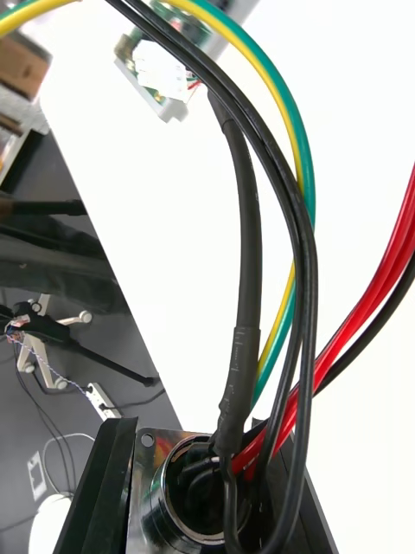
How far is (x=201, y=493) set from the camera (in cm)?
8.1

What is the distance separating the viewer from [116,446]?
82 millimetres

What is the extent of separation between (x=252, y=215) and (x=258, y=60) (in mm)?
42

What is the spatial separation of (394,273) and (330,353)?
25mm

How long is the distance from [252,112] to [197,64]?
0.02 m

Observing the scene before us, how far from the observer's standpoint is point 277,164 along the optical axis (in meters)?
0.08

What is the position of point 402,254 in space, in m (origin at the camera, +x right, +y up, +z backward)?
(0.045, 0.005, -0.077)

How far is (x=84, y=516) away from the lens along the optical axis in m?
0.07

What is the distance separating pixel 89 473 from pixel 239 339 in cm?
4.4

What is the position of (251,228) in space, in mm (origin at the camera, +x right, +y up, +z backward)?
(11, 11, -81)

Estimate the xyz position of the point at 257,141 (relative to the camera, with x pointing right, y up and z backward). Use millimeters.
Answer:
(13, 33, -82)

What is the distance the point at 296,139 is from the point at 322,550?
0.09 metres

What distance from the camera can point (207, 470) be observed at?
0.08 meters

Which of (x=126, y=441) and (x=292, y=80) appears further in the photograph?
(x=292, y=80)

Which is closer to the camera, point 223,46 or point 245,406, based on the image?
point 245,406

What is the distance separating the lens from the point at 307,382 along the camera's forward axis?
2.97 inches

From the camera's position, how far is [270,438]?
0.08m

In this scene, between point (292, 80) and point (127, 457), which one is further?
point (292, 80)

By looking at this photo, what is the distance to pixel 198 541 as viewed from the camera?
7.4 cm

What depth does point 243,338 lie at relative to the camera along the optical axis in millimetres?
78
